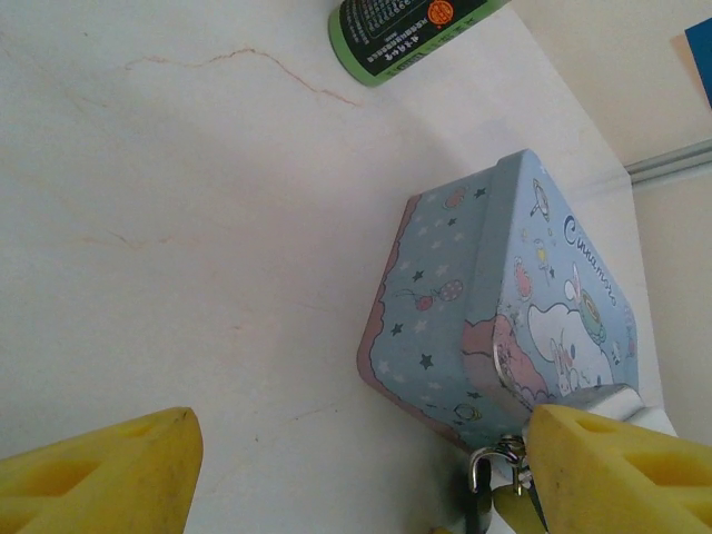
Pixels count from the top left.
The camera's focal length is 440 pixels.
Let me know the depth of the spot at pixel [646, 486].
approx. 6.0 cm
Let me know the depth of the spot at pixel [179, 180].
approx. 16.5 cm
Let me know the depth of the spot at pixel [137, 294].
approx. 14.7 cm
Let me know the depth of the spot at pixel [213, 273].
approx. 16.8 cm
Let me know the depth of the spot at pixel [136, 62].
approx. 16.2 cm
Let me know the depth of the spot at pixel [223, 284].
approx. 17.0 cm
